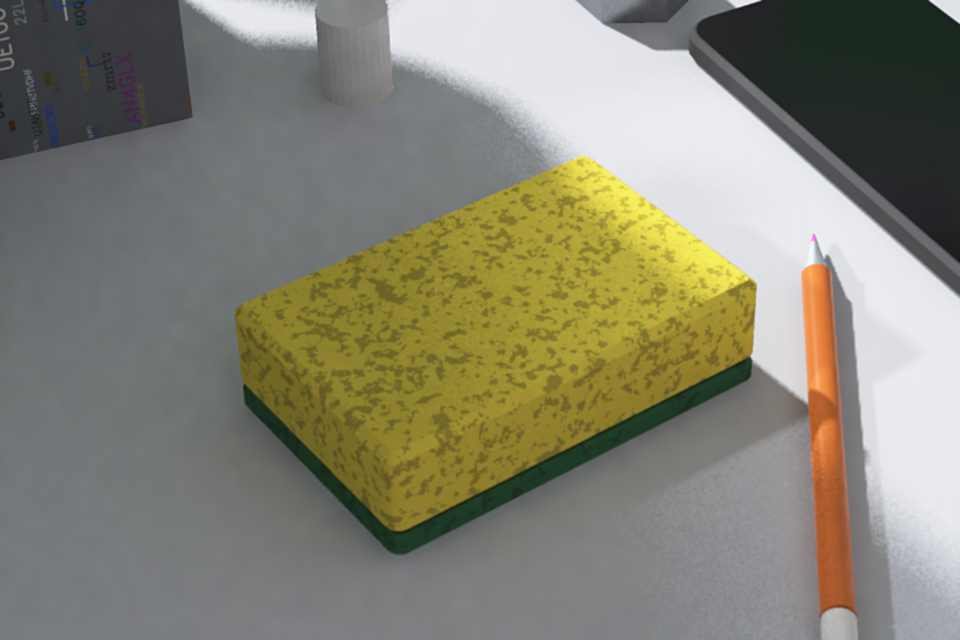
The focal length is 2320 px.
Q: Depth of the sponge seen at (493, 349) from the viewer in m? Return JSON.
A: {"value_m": 0.504}
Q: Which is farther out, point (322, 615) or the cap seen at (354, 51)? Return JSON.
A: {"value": "cap seen at (354, 51)"}
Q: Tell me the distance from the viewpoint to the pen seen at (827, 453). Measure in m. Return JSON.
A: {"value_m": 0.507}
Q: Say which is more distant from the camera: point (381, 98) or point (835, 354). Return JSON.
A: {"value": "point (381, 98)"}
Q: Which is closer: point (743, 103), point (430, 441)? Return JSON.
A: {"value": "point (430, 441)"}
